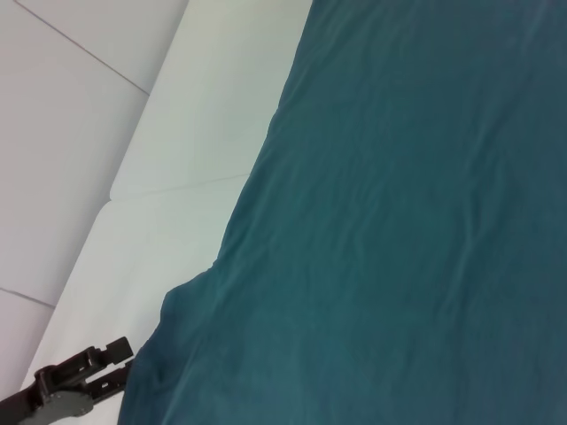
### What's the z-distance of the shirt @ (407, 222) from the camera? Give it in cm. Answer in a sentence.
The shirt @ (407, 222) has a depth from the camera of 39.9 cm.

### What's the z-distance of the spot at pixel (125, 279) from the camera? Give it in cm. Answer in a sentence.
The spot at pixel (125, 279) has a depth from the camera of 67.4 cm.

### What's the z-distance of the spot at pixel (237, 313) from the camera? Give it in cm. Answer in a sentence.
The spot at pixel (237, 313) has a depth from the camera of 48.3 cm.

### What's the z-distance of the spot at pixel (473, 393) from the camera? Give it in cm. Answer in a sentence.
The spot at pixel (473, 393) has a depth from the camera of 31.1 cm.

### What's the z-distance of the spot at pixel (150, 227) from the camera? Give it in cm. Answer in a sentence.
The spot at pixel (150, 227) has a depth from the camera of 69.1 cm.

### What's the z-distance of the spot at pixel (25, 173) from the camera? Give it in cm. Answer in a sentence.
The spot at pixel (25, 173) has a depth from the camera of 78.6 cm.

